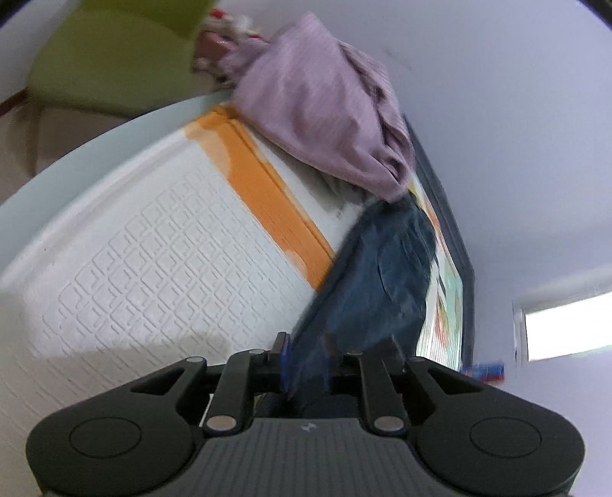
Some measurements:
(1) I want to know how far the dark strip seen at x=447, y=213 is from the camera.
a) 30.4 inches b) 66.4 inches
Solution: b) 66.4 inches
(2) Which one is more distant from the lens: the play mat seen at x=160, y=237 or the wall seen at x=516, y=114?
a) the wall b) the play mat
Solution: a) the wall
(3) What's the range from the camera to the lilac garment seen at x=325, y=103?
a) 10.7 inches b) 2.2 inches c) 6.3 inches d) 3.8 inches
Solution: a) 10.7 inches
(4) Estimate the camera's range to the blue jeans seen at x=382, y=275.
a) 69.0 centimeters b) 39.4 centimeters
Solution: b) 39.4 centimeters
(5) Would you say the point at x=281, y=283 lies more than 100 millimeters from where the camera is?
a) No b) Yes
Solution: b) Yes
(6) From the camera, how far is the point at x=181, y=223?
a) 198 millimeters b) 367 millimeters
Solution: a) 198 millimeters
